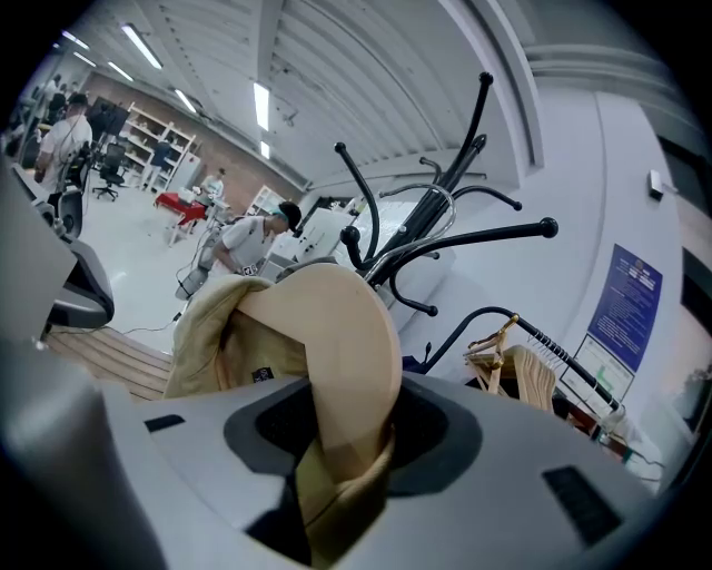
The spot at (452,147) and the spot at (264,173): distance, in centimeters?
~470.6 cm

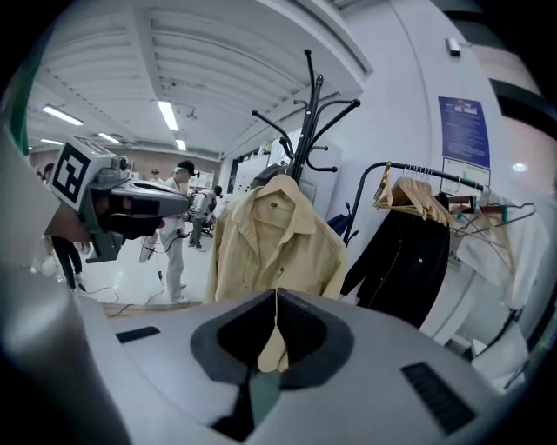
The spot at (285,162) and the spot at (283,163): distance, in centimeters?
~0.9 cm

